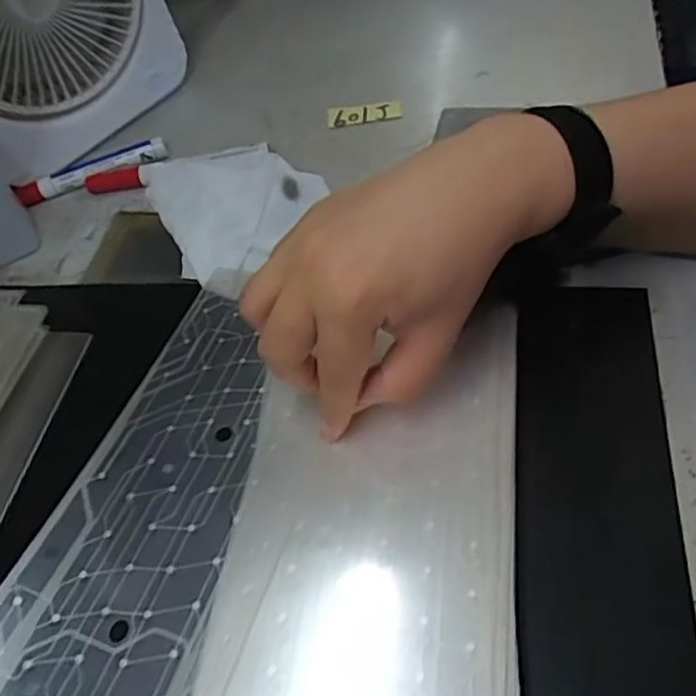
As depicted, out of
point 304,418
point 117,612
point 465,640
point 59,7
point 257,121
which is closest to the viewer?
point 465,640

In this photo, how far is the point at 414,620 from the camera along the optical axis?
10.40 inches

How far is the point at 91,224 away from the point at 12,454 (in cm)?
18.4

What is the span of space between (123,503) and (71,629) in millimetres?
55

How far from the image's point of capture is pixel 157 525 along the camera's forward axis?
307 mm

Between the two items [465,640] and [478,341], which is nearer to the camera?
[465,640]

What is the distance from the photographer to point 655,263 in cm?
36.6

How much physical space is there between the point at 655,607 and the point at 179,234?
32.4cm

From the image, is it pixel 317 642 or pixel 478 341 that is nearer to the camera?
pixel 317 642

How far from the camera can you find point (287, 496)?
0.993 feet

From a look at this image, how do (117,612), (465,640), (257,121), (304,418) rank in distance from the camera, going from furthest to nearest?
(257,121) > (304,418) > (117,612) > (465,640)

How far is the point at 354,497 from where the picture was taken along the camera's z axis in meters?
0.30

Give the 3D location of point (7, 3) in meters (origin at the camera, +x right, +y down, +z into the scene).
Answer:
(-0.231, -0.234, 0.429)

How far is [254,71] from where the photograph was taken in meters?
0.55

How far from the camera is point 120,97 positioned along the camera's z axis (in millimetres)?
527

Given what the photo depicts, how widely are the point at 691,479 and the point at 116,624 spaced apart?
25.5 cm

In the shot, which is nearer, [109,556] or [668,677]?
[668,677]

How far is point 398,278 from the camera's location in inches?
10.24

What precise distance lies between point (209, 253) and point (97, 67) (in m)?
0.21

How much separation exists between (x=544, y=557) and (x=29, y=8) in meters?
0.47

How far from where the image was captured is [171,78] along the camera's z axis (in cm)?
54.5

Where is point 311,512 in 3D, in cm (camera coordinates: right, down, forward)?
(-1.6, 7.2, 29.6)

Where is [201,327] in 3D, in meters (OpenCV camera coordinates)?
(-0.083, -0.012, 0.374)
